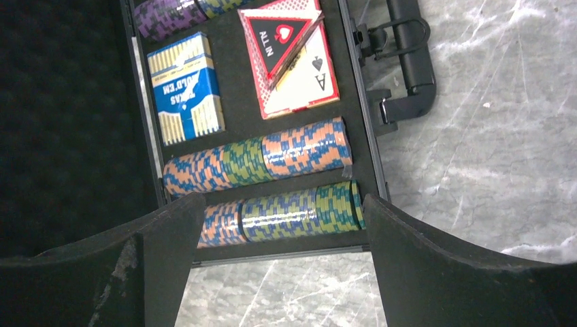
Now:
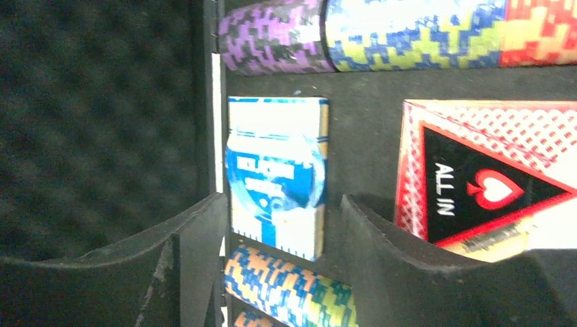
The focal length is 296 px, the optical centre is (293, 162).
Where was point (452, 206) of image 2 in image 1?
[271, 49]
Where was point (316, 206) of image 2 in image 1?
[214, 94]
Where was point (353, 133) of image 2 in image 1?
[224, 46]
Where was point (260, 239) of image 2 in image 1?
[183, 137]
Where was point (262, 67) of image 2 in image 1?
[165, 28]
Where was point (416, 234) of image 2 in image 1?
[263, 74]
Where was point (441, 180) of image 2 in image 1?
[264, 39]
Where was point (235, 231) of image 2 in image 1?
[166, 144]
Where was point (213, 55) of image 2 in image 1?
[133, 38]
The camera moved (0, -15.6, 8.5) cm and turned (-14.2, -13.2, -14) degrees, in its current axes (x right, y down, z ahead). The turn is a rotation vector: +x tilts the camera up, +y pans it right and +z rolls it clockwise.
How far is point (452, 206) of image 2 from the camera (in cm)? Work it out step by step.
In image 1: (271, 49)
Lens distortion: small
Corrected for the turn = (271, 49) rotated by (14.2, 13.2, 14) degrees = (384, -43)
Disparity in y = -43 − 206 = -249 px
Pixels from centre = -43 − 162 = -205 px
Depth = (focal length × move down − pixels from centre × move ahead) / disparity = (296 × (-15.6) − (-205) × 8.5) / (-249) = (-4617.6 − (-1742.5)) / (-249) = -2875.1 / (-249) = 11.5 cm
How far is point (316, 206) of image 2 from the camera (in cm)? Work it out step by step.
In image 1: (214, 94)
Lens distortion: small
Corrected for the turn = (214, 94) rotated by (14.2, 13.2, 14) degrees = (309, 4)
Disparity in y = 4 − 206 = -202 px
Pixels from centre = 4 − 162 = -158 px
Depth = (focal length × move down − pixels from centre × move ahead) / disparity = (296 × (-15.6) − (-158) × 8.5) / (-202) = (-4617.6 − (-1343)) / (-202) = -3274.6 / (-202) = 16.2 cm
